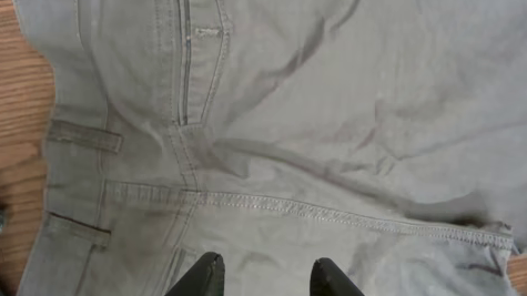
Q1. Based on this wrist cam shot, is the grey cloth at pixel (333,99) left of where the TCP is now?
A1. No.

Q2. Looking down the gripper's axis, how far ahead of the tips is the grey cloth at pixel (333,99), in meters?
A2. 0.208 meters.

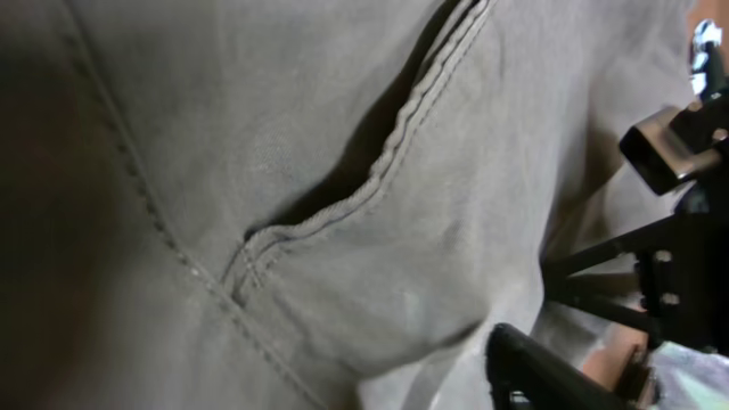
Q3. Based on this wrist cam shot, is the grey cloth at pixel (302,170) left of where the TCP is now?
A3. Yes.

Q4. Looking down the gripper's axis, how far ahead of the tips is the grey cloth, in meters?
A4. 0.032 meters.

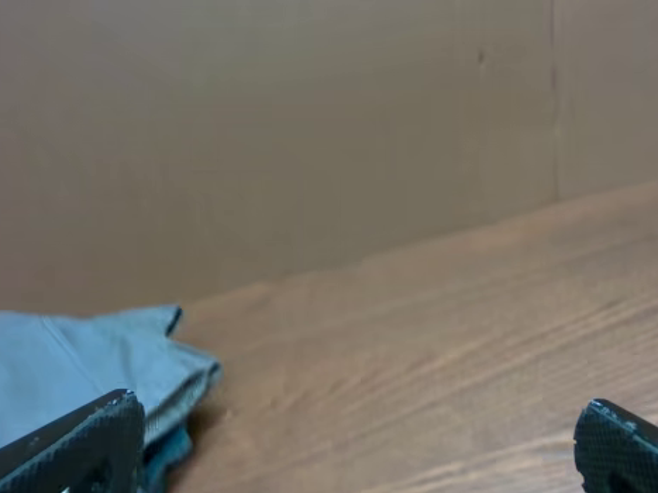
Q5. Based on this wrist cam shot, is the grey cloth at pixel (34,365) left of where the TCP is now?
A5. Yes.

Q6. Looking down the gripper's axis, how far ahead of the tips is the grey cloth, in meters?
A6. 0.200 meters.

